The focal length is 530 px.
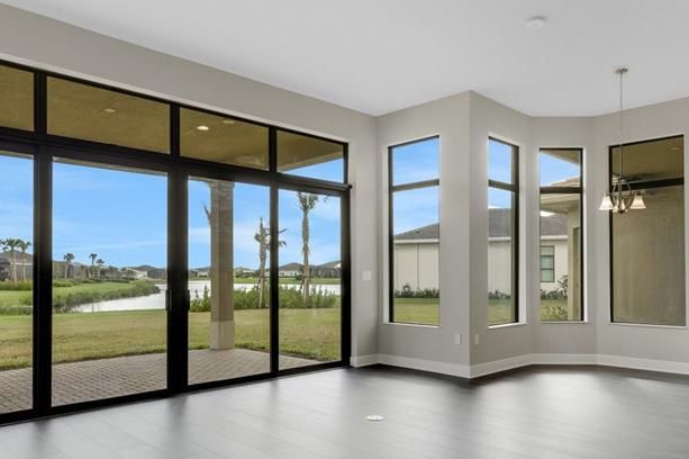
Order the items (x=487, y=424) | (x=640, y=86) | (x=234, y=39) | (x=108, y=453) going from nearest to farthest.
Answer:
1. (x=108, y=453)
2. (x=487, y=424)
3. (x=234, y=39)
4. (x=640, y=86)

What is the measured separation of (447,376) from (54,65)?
15.9 ft

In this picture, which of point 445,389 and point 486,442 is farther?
point 445,389

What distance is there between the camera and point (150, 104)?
17.0 ft

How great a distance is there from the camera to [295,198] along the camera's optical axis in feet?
20.8

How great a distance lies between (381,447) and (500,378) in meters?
2.74

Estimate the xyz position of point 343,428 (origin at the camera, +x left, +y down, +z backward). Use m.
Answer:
(0.00, 1.50, -3.95)

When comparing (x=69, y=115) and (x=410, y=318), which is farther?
(x=410, y=318)

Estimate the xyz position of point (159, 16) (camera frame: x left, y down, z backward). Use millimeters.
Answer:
(1475, -1690, -4422)

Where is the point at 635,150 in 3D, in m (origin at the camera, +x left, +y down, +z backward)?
(-3.71, -0.99, -6.74)

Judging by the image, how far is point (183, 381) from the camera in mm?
5144

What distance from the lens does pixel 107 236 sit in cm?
485

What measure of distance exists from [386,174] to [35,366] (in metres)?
4.42

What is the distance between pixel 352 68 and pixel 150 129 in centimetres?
205

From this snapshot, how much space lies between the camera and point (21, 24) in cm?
434

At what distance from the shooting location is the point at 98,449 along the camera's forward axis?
3.49 meters

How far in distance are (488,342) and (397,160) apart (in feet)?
8.44

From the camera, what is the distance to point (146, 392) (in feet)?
16.1

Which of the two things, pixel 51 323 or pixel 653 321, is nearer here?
pixel 51 323

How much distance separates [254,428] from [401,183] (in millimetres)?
3828

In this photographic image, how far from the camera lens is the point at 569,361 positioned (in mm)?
6726

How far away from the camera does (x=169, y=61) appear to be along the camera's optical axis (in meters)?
5.17

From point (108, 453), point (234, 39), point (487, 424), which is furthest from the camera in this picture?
point (234, 39)
